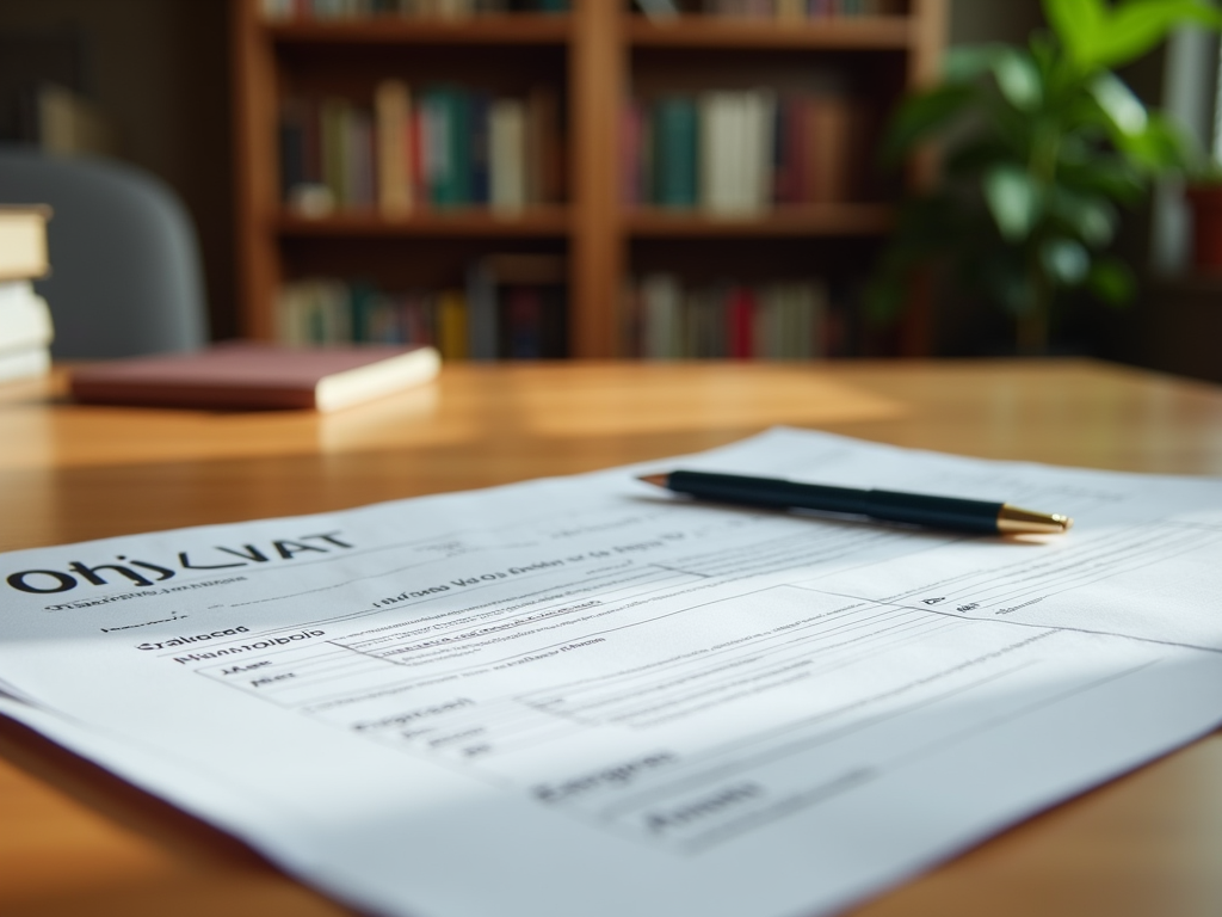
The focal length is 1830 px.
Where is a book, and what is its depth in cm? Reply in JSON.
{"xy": [257, 375], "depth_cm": 104.5}
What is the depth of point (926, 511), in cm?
80.9
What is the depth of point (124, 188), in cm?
132.3
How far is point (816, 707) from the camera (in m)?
0.698
